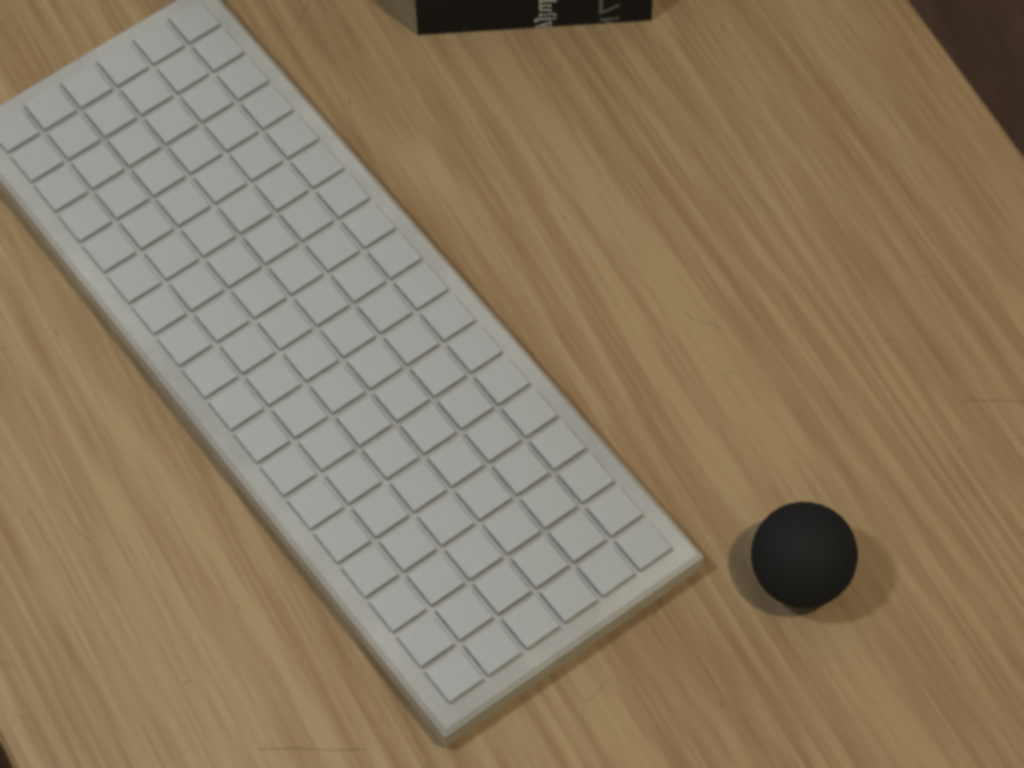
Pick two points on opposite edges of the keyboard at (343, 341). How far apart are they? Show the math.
True size ≈ 13.1 cm
Edge pixels: (209, 449), (446, 260)
Size in the image = √((446 − 209)² + (449 − 260)²) = 303 px
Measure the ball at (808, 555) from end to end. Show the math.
True size ≈ 4.2 cm
Edge pixels: (751, 555), (857, 555)
Size in the image = 857 − 751 = 106 px
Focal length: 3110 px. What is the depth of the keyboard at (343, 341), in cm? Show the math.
Depth = focal length × true size ÷ size in the image = 3110 × 13.1 ÷ 303 = 134.5 cm
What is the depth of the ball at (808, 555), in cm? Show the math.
Depth = focal length × true size ÷ size in the image = 3110 × 4.2 ÷ 106 = 123.2 cm
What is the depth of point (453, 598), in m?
1.24
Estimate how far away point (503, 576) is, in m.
1.25
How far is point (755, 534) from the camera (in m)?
1.25
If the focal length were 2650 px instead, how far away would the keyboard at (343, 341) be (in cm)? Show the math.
Depth = focal length × true size ÷ size in the image = 2650 × 13.1 ÷ 303 = 114.6 cm
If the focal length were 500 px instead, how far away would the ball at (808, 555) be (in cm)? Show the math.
Depth = focal length × true size ÷ size in the image = 500 × 4.2 ÷ 106 = 19.8 cm
